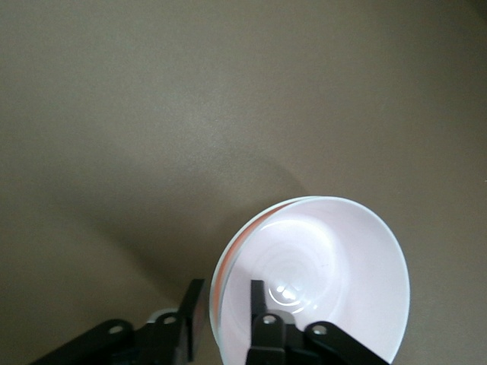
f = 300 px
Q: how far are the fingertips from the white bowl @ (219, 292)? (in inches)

0.3 inches

